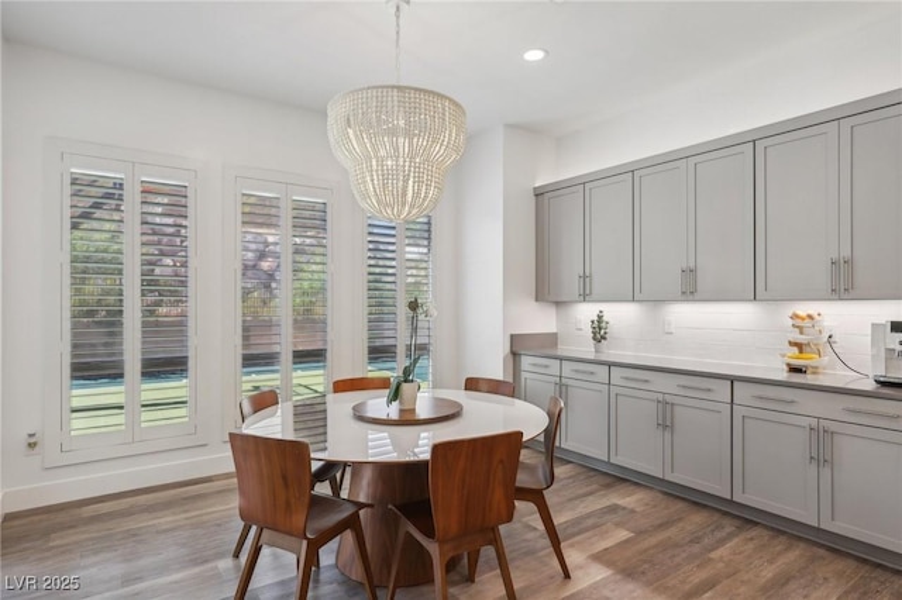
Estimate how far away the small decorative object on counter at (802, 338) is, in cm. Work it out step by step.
Opposite edges: (808, 312), (802, 373)
Physical span ≈ 37.6 cm
Apparent span = √((808 - 802)² + (373 - 312)²) = 61 px
Focal length ≈ 520 px
Depth = focal length × physical span / apparent span = 520 × 37.6 / 61 = 320.5 cm
